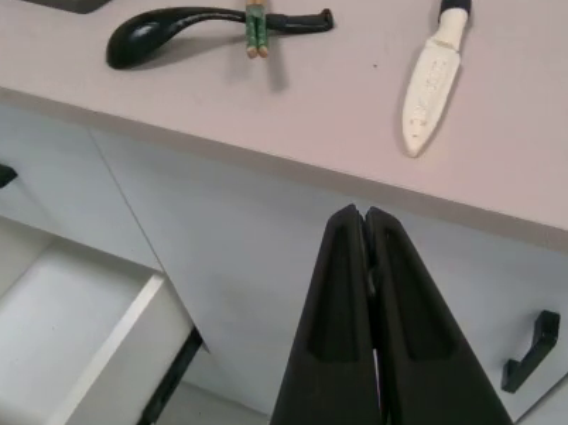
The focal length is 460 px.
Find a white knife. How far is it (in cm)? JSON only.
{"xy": [437, 69], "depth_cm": 29.8}
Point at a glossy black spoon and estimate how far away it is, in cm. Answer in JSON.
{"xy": [147, 30], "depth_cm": 31.3}
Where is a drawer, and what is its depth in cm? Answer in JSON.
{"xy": [38, 328], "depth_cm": 63.4}
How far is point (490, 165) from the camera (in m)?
0.258
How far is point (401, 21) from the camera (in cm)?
35.2
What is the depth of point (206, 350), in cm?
67.9
